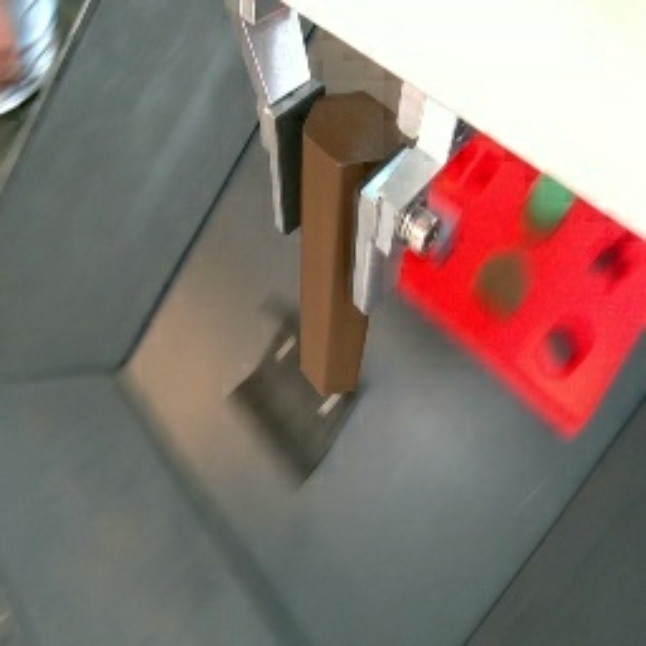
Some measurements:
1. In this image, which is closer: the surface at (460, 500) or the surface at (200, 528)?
Should be the surface at (460, 500).
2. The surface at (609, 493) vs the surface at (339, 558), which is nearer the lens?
That would be the surface at (609, 493).
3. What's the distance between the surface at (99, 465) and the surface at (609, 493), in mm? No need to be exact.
Straight line: 568mm.
